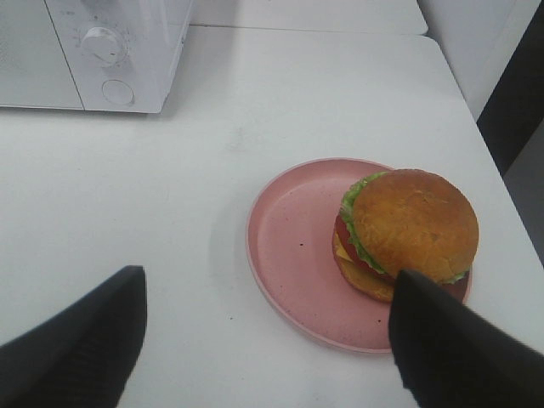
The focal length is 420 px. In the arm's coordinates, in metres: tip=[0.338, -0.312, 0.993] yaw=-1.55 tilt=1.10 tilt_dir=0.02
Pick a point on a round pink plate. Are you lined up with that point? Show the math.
Round pink plate: at (289, 229)
Spot straight below the gripper: below the image
Offset right in the image ≈ 0.025 m
Offset up in the image ≈ 0.196 m
Image right, in the arm's axes = (cos(yaw), sin(yaw)) = (cos(-1.55), sin(-1.55)) = (0.021, -1.000)
Image up, in the arm's axes = (-sin(yaw), cos(yaw)) = (1.000, 0.021)
Move = offset right × image right + offset up × image up = 0.025 × (0.021, -1.000) + 0.196 × (1.000, 0.021) = (0.197, -0.021) m
New position = tip + move = (0.338, -0.312) + (0.197, -0.021) = (0.535, -0.333) m
Distance to move = √(0.197² + (-0.021)²) = 0.198 m
Lined up (within 0.02 m)? 0.198 ≥ 0.02, so no
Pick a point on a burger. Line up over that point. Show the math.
Burger: at (415, 221)
Spot straight below the gripper: below the image
Offset right in the image ≈ 0.113 m
Offset up in the image ≈ 0.139 m
Image right, in the arm's axes = (cos(yaw), sin(yaw)) = (cos(-1.55), sin(-1.55)) = (0.021, -1.000)
Image up, in the arm's axes = (-sin(yaw), cos(yaw)) = (1.000, 0.021)
Move = offset right × image right + offset up × image up = 0.113 × (0.021, -1.000) + 0.139 × (1.000, 0.021) = (0.141, -0.110) m
New position = tip + move = (0.338, -0.312) + (0.141, -0.110) = (0.479, -0.422) m
Distance to move = √(0.141² + (-0.110)²) = 0.179 m
Lined up to begin with (within 0.02 m)? 0.179 ≥ 0.02, so no
